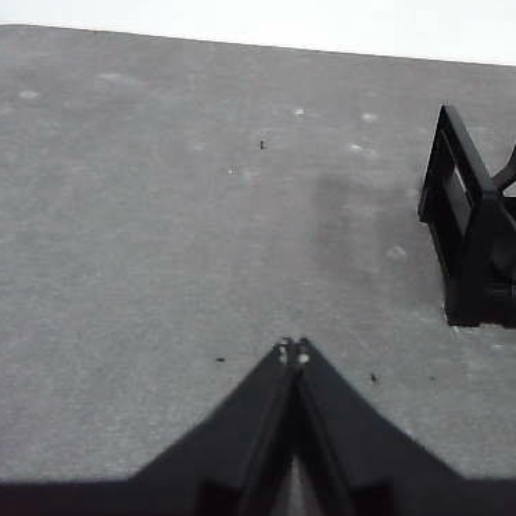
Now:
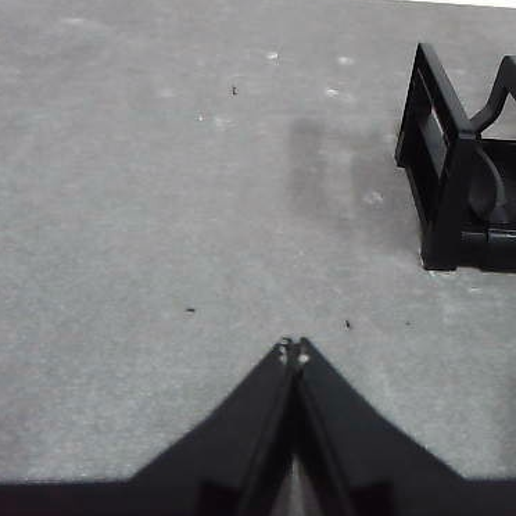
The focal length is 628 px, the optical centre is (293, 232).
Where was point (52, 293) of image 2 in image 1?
[87, 340]
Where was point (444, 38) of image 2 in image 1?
[466, 96]
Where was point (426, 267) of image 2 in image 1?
[449, 322]
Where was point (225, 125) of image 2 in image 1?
[254, 179]
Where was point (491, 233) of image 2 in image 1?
[514, 290]
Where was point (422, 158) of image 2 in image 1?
[445, 214]
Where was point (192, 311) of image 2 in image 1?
[222, 361]
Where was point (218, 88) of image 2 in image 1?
[247, 142]
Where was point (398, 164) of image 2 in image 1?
[421, 219]
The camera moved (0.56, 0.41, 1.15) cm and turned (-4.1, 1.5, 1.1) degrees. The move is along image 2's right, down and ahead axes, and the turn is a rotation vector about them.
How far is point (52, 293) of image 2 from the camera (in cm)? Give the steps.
Same point in image 1: (87, 340)
Lens distortion: small
With the camera's turn undone = (87, 340) rotated by (4.1, -1.5, -1.1) degrees = (72, 299)
Shift in x = 72 − 52 = 20 px
Pixels from centre = 72 − 293 = -221 px
Depth = (focal length × move right − pixels from centre × move ahead) / shift = (628 × 0.56 − (-221) × 1.15) / 20 = (351.68 − (-254.15)) / 20 = 605.83 / 20 = 30.3 cm
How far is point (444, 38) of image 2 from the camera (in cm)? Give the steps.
Same point in image 1: (466, 96)
Lens distortion: small
With the camera's turn undone = (466, 96) rotated by (4.1, -1.5, -1.1) degrees = (448, 46)
Shift in y = 46 − 38 = 8 px, too small to triangulate
Estimated depth ≈ 62.5 cm
